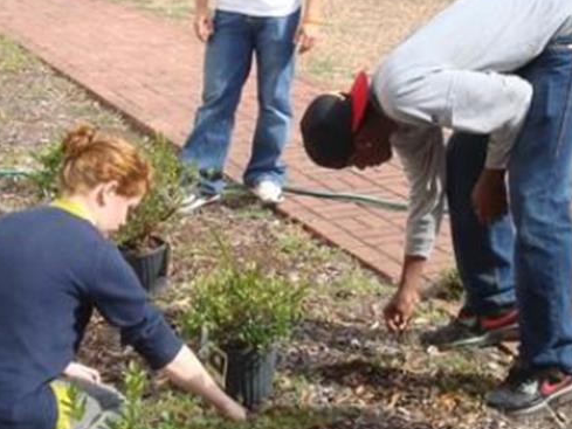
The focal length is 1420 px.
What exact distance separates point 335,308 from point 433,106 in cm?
154

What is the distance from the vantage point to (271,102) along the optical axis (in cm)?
624

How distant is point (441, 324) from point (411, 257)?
0.64 metres

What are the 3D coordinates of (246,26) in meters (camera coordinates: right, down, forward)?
(-0.17, -0.82, 6.19)

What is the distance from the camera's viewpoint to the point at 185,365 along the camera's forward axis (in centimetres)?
362

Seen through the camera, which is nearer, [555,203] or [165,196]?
[555,203]

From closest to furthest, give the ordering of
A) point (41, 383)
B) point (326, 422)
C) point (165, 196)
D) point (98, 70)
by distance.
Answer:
point (41, 383) → point (326, 422) → point (165, 196) → point (98, 70)

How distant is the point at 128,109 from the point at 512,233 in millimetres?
3753

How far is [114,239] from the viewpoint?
5153 mm

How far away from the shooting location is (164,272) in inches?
204

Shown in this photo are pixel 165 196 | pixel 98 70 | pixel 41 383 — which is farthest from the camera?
pixel 98 70

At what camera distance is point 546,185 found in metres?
4.10

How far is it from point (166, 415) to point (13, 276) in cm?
75

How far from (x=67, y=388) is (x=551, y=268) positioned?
4.70ft

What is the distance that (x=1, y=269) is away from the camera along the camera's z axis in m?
3.46

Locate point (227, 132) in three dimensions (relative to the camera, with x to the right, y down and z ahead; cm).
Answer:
(-26, -37, 634)

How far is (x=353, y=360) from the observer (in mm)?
4702

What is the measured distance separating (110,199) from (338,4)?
812 centimetres

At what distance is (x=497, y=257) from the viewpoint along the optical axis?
15.7ft

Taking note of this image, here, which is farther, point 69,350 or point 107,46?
point 107,46

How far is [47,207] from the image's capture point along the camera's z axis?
142 inches

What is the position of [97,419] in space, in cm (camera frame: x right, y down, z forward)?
(-49, 53, 373)

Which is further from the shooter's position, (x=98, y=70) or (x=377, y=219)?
(x=98, y=70)
